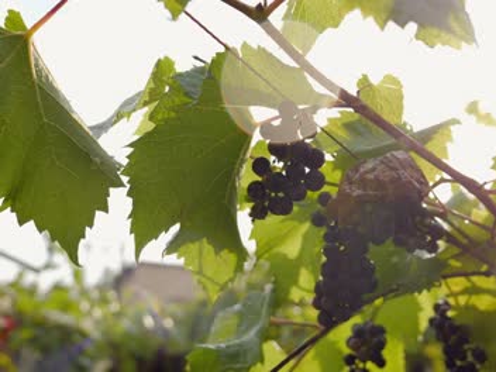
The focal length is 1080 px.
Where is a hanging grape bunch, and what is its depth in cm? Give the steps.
Pixel: (341, 269)
Endpoints: (329, 193), (343, 320)
Size in the image = √((343 - 329)² + (320 - 193)²) = 128 px
Physical size ≈ 10.6 cm
Depth = focal length × physical size / size in the image = 1080 × 10.6 / 128 = 89.4 cm
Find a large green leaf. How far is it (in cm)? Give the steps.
Pixel: (189, 174)
Endpoints: (174, 251), (219, 55)
Size in the image = √((219 - 174)² + (251 - 55)²) = 201 px
Physical size ≈ 15.5 cm
Depth = focal length × physical size / size in the image = 1080 × 15.5 / 201 = 83.3 cm
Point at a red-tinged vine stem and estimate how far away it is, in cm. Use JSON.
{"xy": [388, 127], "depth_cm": 84.0}
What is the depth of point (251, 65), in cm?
81.2
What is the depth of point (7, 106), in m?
0.837
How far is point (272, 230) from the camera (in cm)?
103.2
